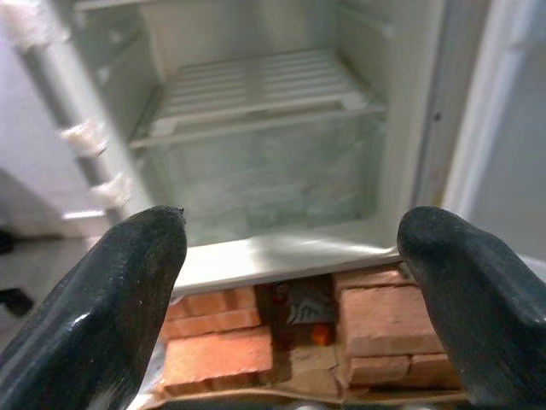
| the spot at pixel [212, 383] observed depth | 63.5 cm |
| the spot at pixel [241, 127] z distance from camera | 50.3 cm |
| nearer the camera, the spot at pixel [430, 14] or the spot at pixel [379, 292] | The spot at pixel [430, 14] |
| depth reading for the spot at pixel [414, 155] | 45.6 cm |
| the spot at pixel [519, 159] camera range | 32.2 cm |
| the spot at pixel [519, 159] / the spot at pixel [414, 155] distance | 14.4 cm |
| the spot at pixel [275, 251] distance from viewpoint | 61.1 cm |
